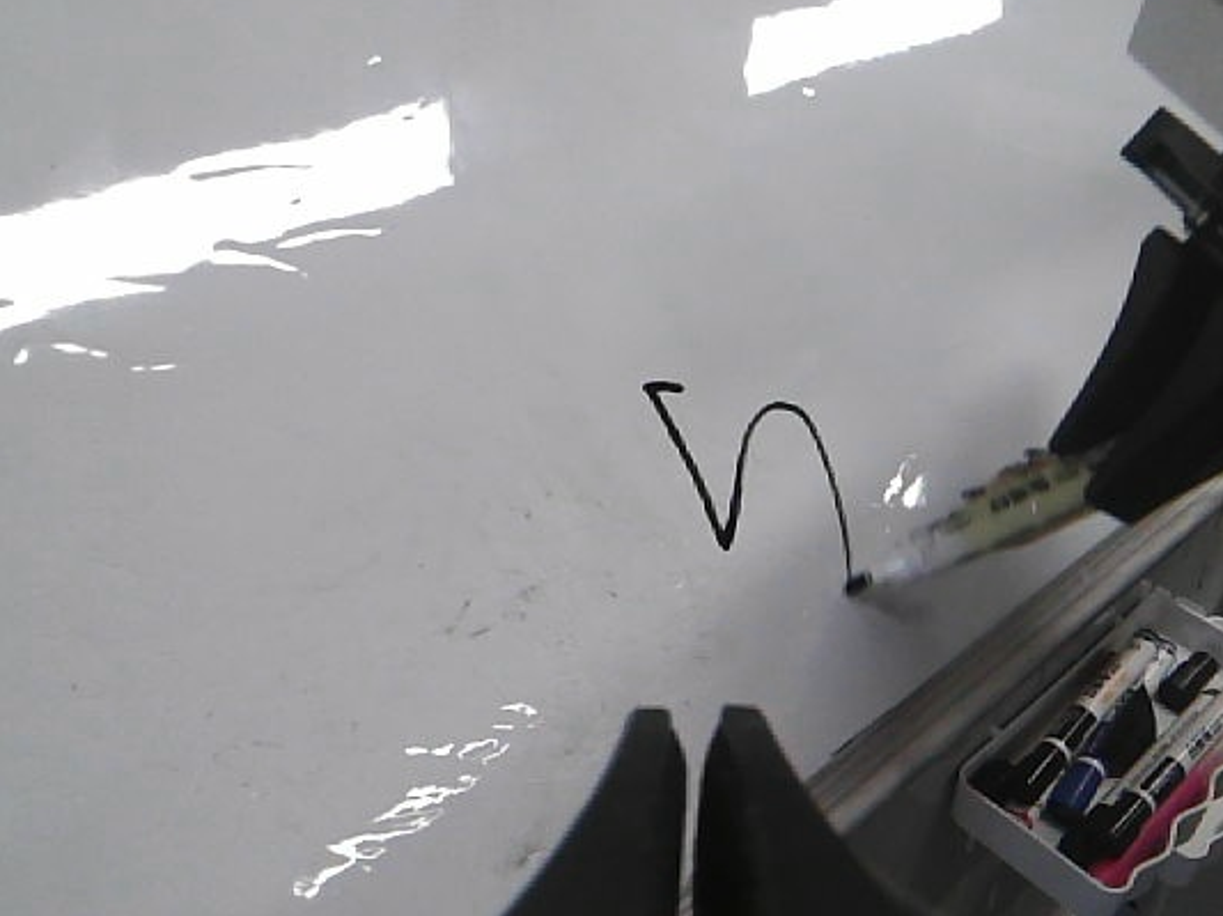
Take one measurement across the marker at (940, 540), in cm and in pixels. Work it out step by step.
True span ≈ 8.3 cm
Opposite edges: (844, 589), (1090, 466)
Apparent span = √((1090 − 844)² + (589 − 466)²) = 275 px
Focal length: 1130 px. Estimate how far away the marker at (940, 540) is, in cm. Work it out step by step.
Distance = focal length × true span / apparent span = 1130 × 8.3 / 275 = 34.1 cm
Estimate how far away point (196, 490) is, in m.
0.268
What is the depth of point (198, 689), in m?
0.255
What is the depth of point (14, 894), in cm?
22.7
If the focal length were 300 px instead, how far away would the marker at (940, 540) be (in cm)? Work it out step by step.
Distance = focal length × true span / apparent span = 300 × 8.3 / 275 = 9.1 cm
